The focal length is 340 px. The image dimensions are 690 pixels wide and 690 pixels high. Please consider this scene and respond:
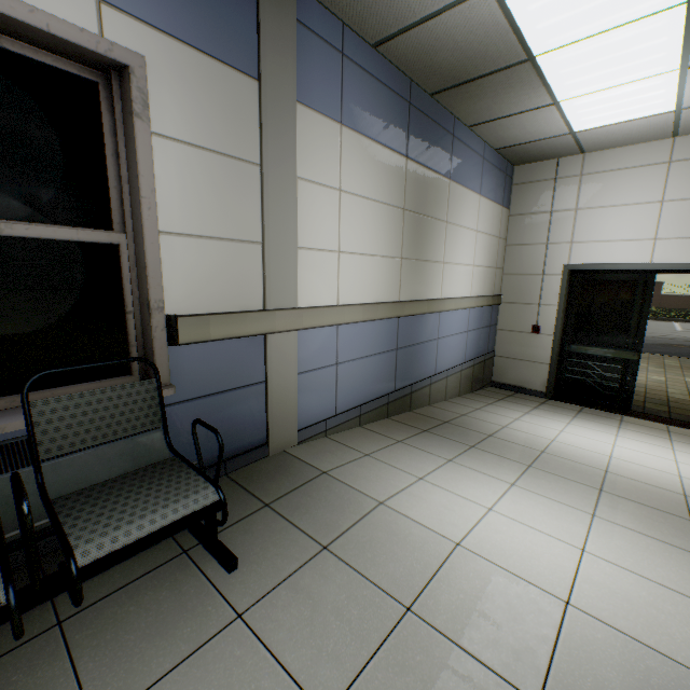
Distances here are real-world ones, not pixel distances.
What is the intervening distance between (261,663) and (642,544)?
216 cm

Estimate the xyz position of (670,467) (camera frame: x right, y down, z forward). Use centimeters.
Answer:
(310, 117, 329)

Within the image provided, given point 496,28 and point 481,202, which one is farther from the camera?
point 481,202

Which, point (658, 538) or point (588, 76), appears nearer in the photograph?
point (658, 538)

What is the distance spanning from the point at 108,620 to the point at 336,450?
69.5 inches

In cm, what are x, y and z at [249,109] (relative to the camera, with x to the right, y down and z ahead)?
(-61, -150, 219)

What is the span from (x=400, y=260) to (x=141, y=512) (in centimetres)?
316

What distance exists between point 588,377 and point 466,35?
17.3 ft

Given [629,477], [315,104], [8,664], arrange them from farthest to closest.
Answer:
[629,477] → [315,104] → [8,664]

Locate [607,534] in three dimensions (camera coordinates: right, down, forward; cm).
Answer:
(158, 114, 207)

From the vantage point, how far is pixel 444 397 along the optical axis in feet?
16.6

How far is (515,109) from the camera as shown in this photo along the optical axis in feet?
12.8

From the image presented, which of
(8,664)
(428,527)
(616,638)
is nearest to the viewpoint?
(8,664)

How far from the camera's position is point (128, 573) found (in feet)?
5.31

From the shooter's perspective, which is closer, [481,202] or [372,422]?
[372,422]

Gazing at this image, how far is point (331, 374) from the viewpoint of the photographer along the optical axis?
124 inches

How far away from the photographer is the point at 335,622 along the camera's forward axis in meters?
1.41

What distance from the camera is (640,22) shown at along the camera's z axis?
2.56 metres

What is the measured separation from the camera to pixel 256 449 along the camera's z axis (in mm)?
2598

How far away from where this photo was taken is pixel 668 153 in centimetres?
463

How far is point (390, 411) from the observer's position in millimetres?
3975

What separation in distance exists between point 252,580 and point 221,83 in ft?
8.82

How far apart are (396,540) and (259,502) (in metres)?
0.86
